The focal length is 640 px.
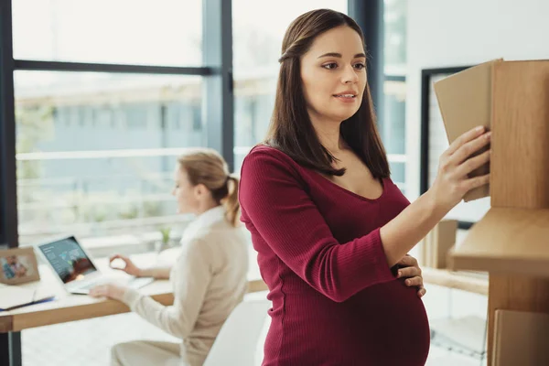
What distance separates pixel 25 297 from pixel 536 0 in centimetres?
241

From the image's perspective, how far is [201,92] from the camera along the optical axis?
3.53 meters

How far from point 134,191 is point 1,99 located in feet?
3.36

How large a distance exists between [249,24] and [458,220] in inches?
60.5

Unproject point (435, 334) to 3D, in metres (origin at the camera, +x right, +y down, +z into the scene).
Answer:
(0.77, 0.72, 3.07)

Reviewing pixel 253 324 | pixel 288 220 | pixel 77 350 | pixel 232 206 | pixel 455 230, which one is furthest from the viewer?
pixel 77 350

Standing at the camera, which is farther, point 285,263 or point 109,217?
point 109,217

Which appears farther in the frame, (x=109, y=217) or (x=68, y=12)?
(x=109, y=217)

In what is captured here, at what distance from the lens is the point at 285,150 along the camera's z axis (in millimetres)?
1272

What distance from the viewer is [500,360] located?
100 centimetres

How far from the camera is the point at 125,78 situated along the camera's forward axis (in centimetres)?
330

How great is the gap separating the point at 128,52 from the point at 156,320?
5.04 ft

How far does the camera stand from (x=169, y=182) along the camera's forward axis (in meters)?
3.69

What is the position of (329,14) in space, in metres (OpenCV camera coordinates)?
(0.12, -0.35, 1.35)

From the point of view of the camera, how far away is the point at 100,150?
3.51 metres

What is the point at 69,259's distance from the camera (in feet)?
8.66

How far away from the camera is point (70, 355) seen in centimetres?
345

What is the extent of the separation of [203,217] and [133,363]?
58 cm

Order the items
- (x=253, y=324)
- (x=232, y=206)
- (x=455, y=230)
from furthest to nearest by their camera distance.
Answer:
1. (x=455, y=230)
2. (x=232, y=206)
3. (x=253, y=324)

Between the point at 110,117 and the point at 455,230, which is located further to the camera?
the point at 110,117

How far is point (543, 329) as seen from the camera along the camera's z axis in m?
0.97

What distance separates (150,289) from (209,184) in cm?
49

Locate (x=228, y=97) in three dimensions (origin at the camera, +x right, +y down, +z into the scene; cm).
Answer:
(-24, -45, 338)
